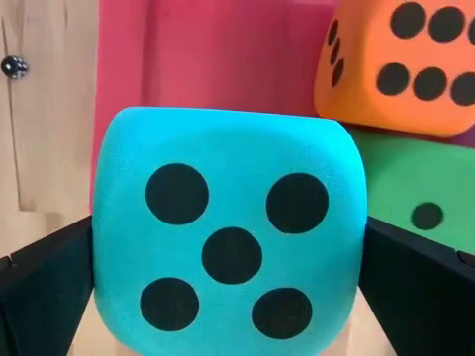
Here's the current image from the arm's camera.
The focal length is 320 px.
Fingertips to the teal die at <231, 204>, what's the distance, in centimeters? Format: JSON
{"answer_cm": 2.4}
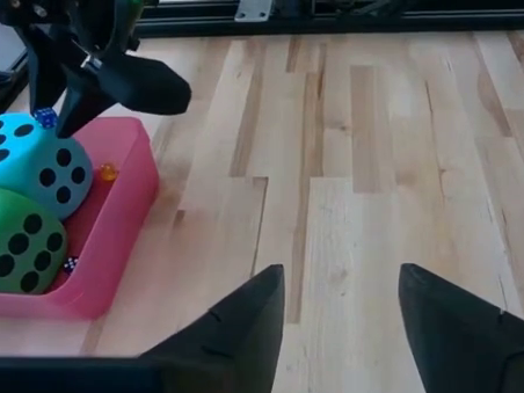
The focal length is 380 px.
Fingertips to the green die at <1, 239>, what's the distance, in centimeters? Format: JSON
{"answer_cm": 29.4}
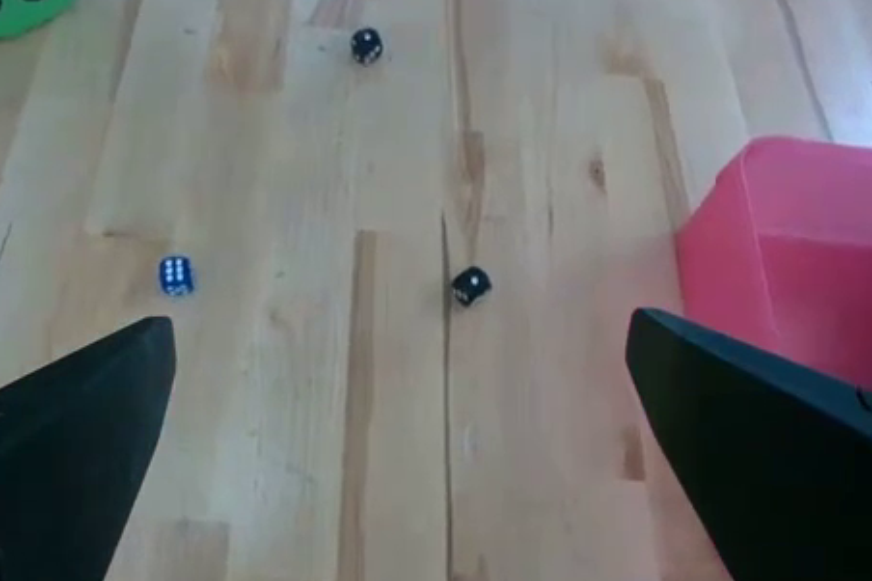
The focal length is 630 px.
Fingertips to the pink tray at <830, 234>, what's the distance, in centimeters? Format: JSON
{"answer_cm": 31.5}
